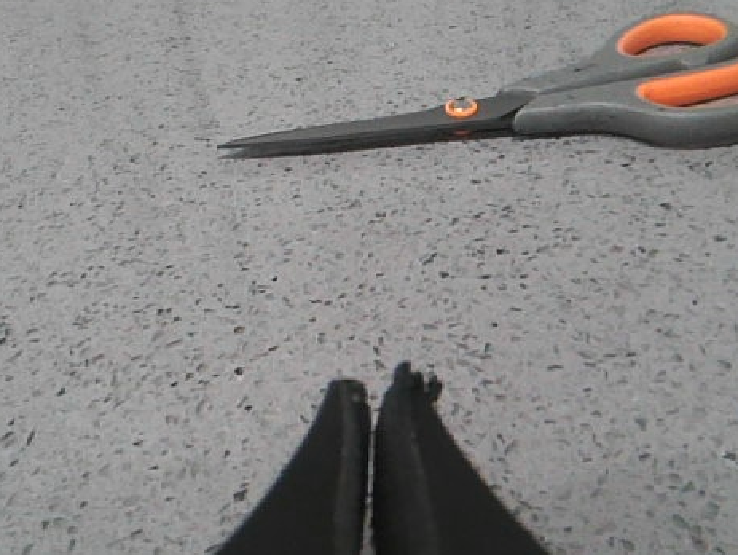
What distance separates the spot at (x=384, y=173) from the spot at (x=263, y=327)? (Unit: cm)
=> approx 7.3 cm
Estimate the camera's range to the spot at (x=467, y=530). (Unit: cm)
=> About 7.8 cm from the camera.
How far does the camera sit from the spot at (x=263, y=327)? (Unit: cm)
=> Approximately 19.6 cm.
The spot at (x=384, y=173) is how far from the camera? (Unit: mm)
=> The depth is 245 mm.
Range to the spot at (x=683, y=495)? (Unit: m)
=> Around 0.151 m.
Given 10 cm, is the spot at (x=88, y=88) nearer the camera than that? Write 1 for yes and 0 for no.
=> 0
